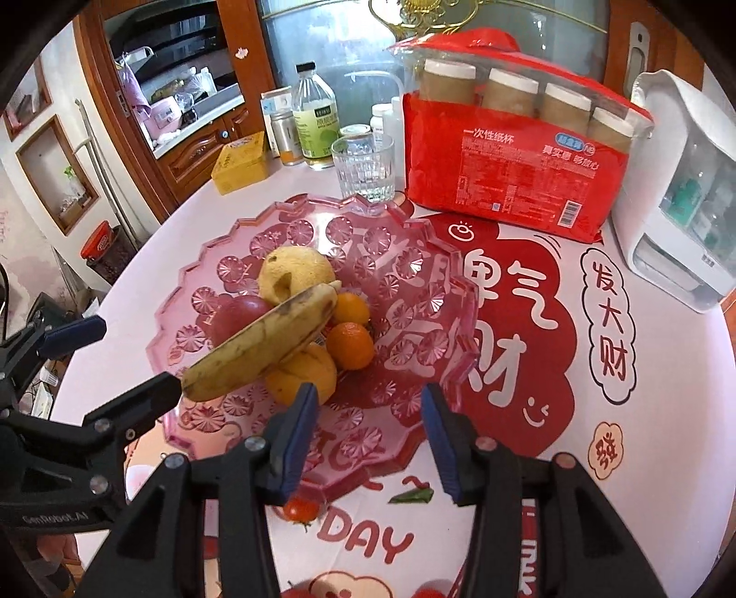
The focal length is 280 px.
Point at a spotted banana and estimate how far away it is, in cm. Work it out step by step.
Position in the image: (262, 350)
Endpoints: (251, 323), (278, 363)
Apparent span = sqrt((278 - 251)^2 + (363 - 323)^2) = 48 px
Real span: about 3.0 cm
Distance = focal length * real span / apparent span = 280 * 3.0 / 48 = 17.5 cm
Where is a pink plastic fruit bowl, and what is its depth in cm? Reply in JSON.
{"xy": [414, 276], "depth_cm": 24.2}
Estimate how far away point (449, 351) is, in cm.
18.0
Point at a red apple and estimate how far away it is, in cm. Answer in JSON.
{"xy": [239, 313], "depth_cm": 20.2}
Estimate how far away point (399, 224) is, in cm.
24.9
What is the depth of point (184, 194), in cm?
105.2
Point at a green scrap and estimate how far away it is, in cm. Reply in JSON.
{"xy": [410, 496], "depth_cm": 18.2}
